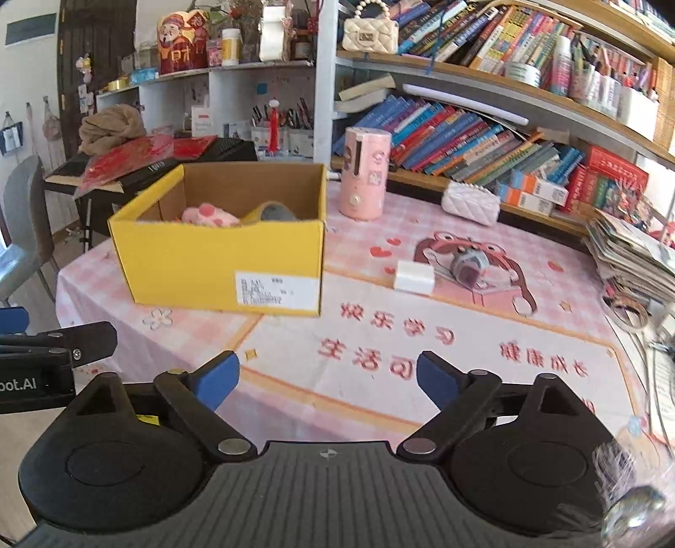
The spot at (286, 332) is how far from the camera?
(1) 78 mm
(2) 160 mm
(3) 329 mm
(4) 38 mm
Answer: 3
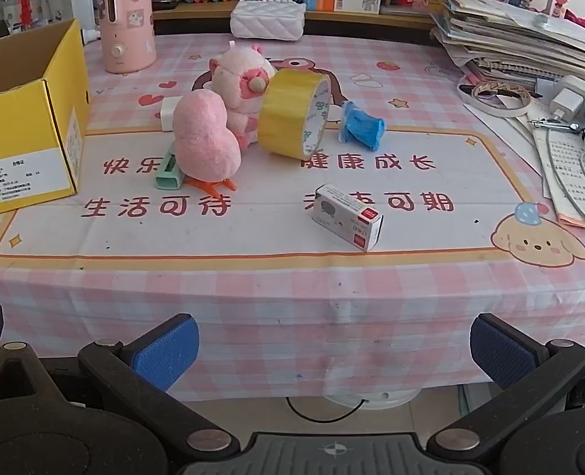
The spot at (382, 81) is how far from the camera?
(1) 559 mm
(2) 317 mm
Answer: 1
